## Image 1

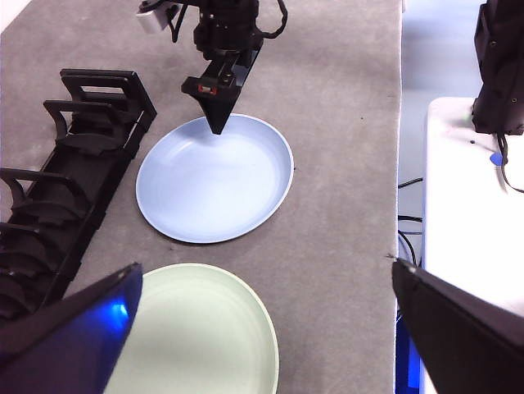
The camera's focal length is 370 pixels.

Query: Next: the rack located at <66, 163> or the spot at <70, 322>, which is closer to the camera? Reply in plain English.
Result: Should be the spot at <70, 322>.
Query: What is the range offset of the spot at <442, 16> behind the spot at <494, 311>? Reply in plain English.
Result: Around 1672 millimeters deeper.
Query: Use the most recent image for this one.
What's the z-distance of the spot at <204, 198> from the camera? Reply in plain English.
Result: Approximately 469 millimeters.
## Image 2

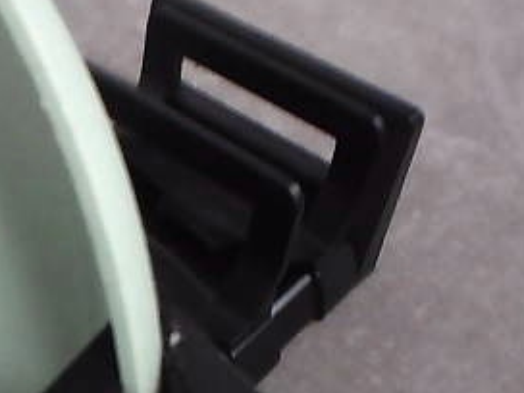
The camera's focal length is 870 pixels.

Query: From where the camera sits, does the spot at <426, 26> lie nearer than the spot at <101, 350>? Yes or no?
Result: No
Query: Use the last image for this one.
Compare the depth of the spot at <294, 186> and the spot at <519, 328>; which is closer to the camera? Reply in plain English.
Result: The nearer one is the spot at <294, 186>.
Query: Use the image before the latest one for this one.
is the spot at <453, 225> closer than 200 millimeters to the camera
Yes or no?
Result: No
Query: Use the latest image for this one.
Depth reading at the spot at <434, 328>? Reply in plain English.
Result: Estimated at 339 millimeters.
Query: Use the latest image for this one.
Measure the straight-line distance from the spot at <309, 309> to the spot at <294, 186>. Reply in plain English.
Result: The distance is about 70 millimeters.
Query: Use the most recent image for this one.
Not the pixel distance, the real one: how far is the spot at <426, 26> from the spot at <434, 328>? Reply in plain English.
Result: They're about 223 millimeters apart.
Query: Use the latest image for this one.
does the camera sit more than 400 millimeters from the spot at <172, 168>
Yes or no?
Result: No
